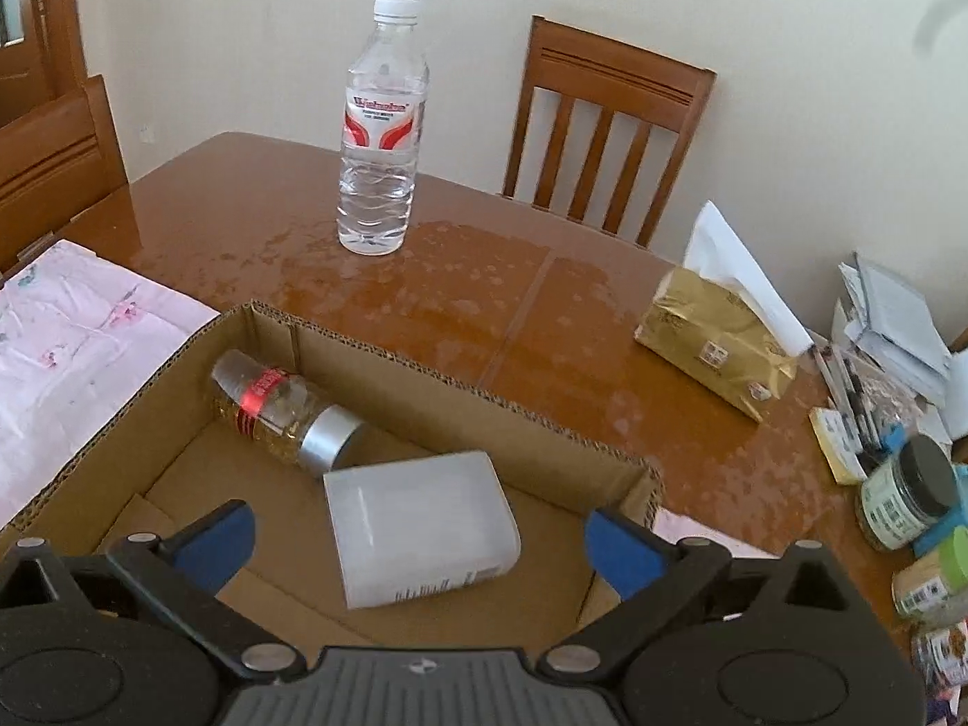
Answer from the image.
ok so the cardboard box at (164, 462) and the white plastic container at (422, 527), which one is further away from the camera in this shot
Answer in a sentence.

The more distant is the cardboard box.

Check whether the width of the white plastic container at (422, 527) is under 0.058m. (Y/N)

N

